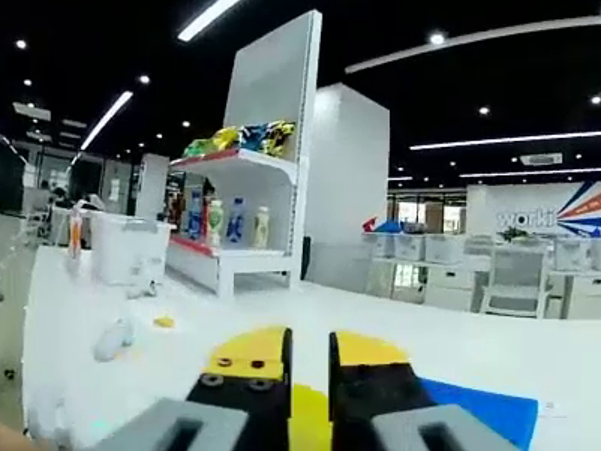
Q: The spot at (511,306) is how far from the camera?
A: 190 cm.
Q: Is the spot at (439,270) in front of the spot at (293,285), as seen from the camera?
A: No.
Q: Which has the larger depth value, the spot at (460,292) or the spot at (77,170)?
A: The spot at (77,170).
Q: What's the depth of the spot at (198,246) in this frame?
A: 114 cm.
